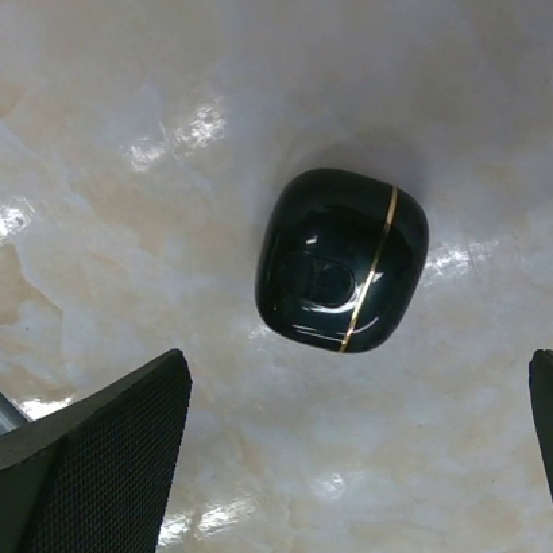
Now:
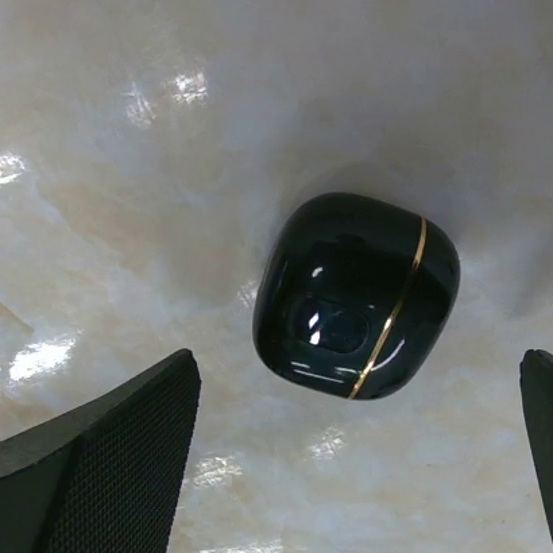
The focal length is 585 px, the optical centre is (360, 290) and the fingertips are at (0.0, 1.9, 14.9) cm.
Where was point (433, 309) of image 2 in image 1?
[406, 266]
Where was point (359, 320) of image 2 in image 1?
[345, 282]
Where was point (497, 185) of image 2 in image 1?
[455, 156]
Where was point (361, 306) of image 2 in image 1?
[345, 269]
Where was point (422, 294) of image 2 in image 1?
[395, 252]
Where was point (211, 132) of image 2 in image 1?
[212, 125]
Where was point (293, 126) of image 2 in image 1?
[281, 115]
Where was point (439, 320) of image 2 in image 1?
[412, 277]
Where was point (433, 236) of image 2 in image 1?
[403, 202]
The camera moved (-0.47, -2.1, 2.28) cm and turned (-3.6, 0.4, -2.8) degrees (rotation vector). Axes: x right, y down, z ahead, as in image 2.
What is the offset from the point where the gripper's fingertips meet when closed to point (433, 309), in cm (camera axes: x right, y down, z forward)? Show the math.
In image 1: (406, 266)
Lens distortion: small
Without the rotation = (406, 266) rotated by (3.6, -0.4, 2.8) degrees = (404, 231)
Disparity in y = 231 - 309 = -78 px
Pixels from centre = 231 - 290 = -59 px
Depth = (focal length * move down - pixels from centre * move ahead) / disparity = (585 * (-2.1) - (-59) * 2.28) / (-78) = (-1228.5 - (-134.52)) / (-78) = -1093.98 / (-78) = 14.0 cm
Right of the camera = (x - centre x) * depth / focal length = (433 - 360) * 14.0 / 585 = 1.7 cm
Down from the camera = (y - centre y) * depth / focal length = (309 - 290) * 14.0 / 585 = 0.5 cm
From the fingertips = (right, down, depth) - fingertips = (1.7, 0.5, 14.0) - (0.0, 1.9, 14.9) = (1.7, -1.4, -0.9) cm
Would closing now pinch that exact spot? maybe
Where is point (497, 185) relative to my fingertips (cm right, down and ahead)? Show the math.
In image 1: (455, 156)
Lens distortion: small
Without the rotation = (455, 156) rotated by (3.6, -0.4, 2.8) degrees = (460, 122)
Disparity in y = 122 - 185 = -63 px
Pixels from centre = 122 - 290 = -168 px
Depth = (focal length * move down - pixels from centre * move ahead) / disparity = (585 * (-2.1) - (-168) * 2.28) / (-63) = (-1228.5 - (-383.04)) / (-63) = -845.46 / (-63) = 13.4 cm
Right of the camera = (x - centre x) * depth / focal length = (497 - 360) * 13.4 / 585 = 3.1 cm
Down from the camera = (y - centre y) * depth / focal length = (185 - 290) * 13.4 / 585 = -2.4 cm
From the fingertips = (right, down, depth) - fingertips = (3.1, -2.4, 13.4) - (0.0, 1.9, 14.9) = (3.1, -4.3, -1.5) cm
Would closing now pinch that exact spot? no
